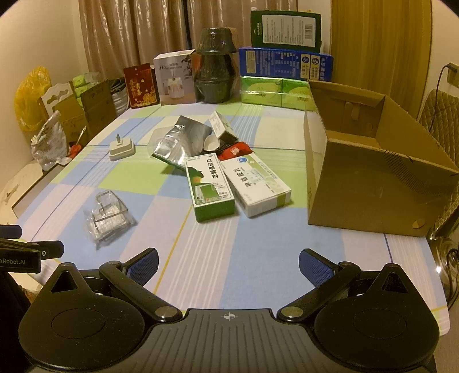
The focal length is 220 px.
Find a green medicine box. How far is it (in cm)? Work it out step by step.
Pixel: (212, 197)
Edge pixels: (190, 190), (227, 182)
Apparent span = √((227 − 190)² + (190 − 182)²) = 38 px
Real span ≈ 5.3 cm
Distance = focal length × real span ÷ apparent span = 220 × 5.3 ÷ 38 = 30.7 cm
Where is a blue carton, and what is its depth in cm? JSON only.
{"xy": [270, 62], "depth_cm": 51.6}
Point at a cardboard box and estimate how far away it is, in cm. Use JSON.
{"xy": [380, 174], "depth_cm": 19.4}
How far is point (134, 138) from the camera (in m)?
0.51
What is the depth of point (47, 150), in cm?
87.2
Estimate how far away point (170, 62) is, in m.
0.56
